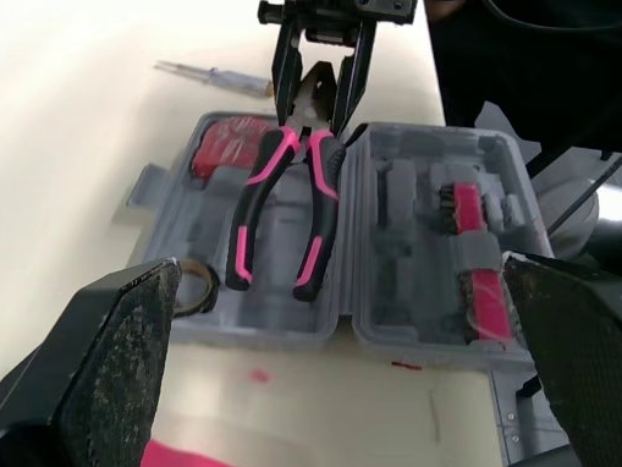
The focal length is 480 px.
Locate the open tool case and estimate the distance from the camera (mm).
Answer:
(408, 199), 324 mm

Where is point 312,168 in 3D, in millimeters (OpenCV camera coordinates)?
(1, -35, 255)

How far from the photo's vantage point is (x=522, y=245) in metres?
0.30

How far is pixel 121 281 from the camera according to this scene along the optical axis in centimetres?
7.7

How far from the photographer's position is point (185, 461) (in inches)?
8.47

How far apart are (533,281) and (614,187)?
0.40 m

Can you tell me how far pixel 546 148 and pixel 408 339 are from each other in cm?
85.1

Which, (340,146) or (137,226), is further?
(137,226)

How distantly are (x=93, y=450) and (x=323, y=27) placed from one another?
26.2cm

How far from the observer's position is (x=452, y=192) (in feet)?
1.09

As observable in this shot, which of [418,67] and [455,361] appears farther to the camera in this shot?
[418,67]

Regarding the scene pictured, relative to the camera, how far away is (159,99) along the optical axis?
42.7 centimetres

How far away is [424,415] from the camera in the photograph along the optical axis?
0.790 ft

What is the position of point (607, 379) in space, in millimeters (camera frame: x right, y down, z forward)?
(43, 21, 71)

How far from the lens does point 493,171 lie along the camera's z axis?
357 millimetres

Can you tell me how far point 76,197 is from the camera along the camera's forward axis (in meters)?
0.34

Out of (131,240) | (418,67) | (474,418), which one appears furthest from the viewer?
(418,67)

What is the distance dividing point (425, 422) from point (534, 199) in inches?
6.64
